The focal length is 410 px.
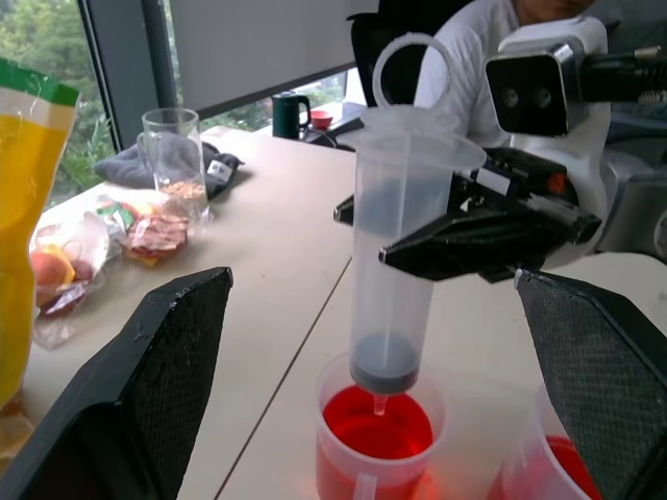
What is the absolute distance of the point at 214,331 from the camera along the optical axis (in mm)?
89

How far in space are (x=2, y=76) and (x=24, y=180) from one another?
60mm

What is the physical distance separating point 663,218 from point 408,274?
16.3 cm

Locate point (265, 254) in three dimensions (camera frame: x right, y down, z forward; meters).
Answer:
(-0.076, 0.003, 0.452)

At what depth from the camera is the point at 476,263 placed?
0.158 m

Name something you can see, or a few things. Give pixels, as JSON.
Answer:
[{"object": "red liquid", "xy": [378, 424]}]

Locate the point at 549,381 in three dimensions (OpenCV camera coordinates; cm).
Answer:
(4.6, 2.8, 8.6)

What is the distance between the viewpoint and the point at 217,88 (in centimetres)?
96.6

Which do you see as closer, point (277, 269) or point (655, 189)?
point (655, 189)

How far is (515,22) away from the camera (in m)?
0.870

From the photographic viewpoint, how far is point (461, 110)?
2.930 feet

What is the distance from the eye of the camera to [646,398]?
0.197 ft

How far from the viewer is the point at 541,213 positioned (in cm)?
16.4

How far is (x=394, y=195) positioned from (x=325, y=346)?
227mm

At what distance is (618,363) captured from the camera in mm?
66

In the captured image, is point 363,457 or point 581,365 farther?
point 363,457

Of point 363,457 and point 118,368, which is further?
point 363,457

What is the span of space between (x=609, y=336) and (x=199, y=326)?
0.241 feet
